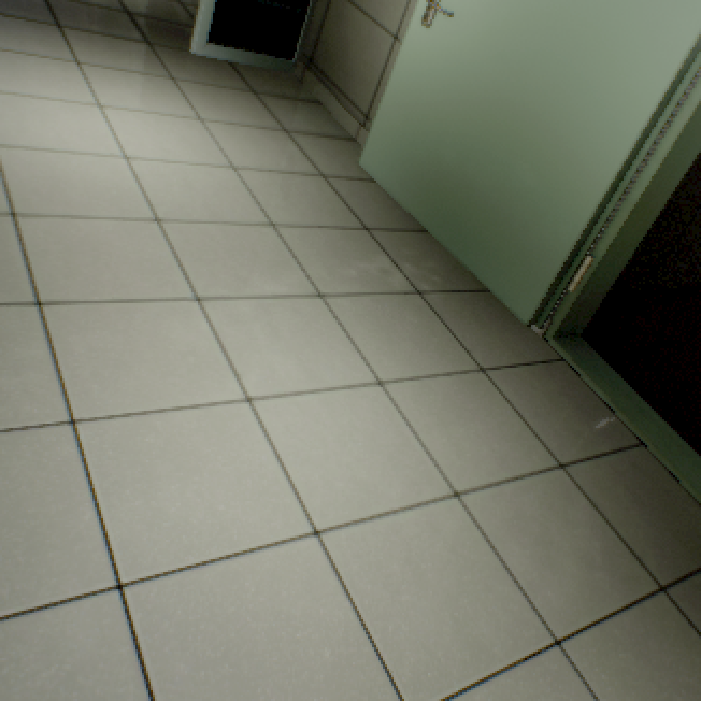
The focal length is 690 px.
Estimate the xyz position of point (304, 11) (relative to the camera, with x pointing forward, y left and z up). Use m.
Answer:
(4.48, 0.30, 2.25)

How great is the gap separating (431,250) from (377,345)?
943mm

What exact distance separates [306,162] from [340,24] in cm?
120

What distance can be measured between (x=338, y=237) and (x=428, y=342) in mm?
741

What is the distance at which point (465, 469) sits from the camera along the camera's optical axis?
7.36ft

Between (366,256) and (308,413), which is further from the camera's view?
(366,256)

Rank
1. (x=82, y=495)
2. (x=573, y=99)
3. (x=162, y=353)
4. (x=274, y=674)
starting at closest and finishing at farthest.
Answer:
(x=274, y=674), (x=82, y=495), (x=162, y=353), (x=573, y=99)

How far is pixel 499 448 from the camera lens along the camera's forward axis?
2.38 meters

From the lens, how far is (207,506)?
1.83 meters

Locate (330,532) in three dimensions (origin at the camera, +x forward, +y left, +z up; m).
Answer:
(1.89, 0.05, -0.48)

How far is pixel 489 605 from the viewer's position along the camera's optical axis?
187 centimetres

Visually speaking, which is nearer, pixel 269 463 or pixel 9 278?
pixel 269 463

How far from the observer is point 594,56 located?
8.44 feet

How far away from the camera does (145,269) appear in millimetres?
2503

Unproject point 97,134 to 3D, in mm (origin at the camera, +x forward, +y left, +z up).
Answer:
(3146, 1122, 978)

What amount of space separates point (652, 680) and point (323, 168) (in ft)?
9.17

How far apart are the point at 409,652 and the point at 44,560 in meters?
0.86

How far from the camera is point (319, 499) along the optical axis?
196 centimetres

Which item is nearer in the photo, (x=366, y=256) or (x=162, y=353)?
(x=162, y=353)

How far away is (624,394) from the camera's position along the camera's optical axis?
9.43ft

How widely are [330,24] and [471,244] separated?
6.82ft

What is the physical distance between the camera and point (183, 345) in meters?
2.27

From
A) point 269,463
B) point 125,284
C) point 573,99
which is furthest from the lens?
point 573,99
